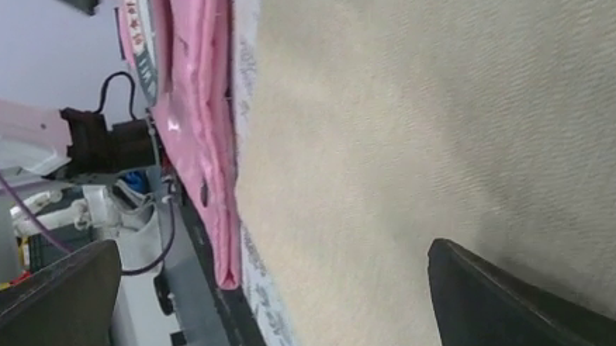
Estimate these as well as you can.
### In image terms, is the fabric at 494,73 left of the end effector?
Nope.

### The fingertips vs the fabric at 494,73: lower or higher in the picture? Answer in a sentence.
In the picture, the fingertips appear lower than the fabric at 494,73.

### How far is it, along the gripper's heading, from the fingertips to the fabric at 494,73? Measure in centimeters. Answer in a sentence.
That'd be 3.1 cm.

